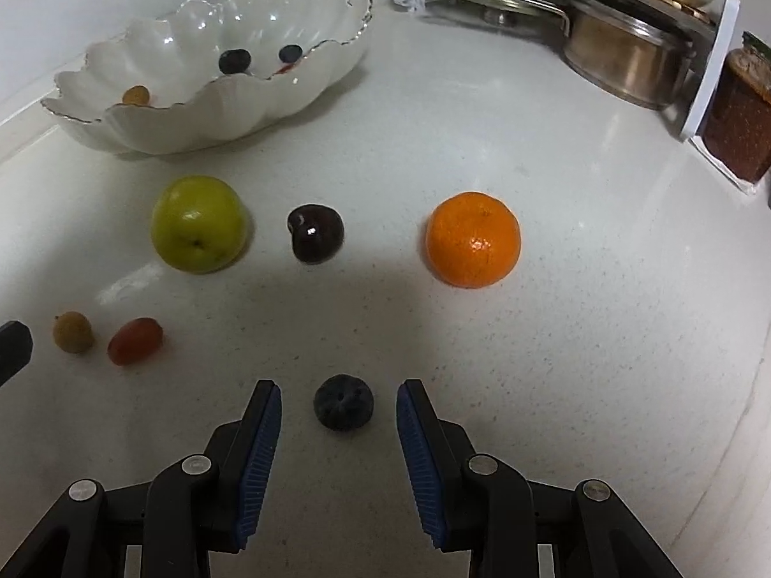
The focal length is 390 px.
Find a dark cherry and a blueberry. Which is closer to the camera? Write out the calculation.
Dark cherry: pixel (315, 232), depth ≈ 18.1 cm
Blueberry: pixel (343, 401), depth ≈ 14.0 cm
Comparison: 14.0 < 18.1
Closer to the camera: blueberry
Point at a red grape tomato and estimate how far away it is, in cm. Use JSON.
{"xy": [134, 340], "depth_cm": 16.3}
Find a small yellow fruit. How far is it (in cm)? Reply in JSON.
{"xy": [72, 332], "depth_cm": 16.2}
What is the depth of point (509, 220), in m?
0.162
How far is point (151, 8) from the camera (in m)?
0.326
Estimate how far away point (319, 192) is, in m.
0.227
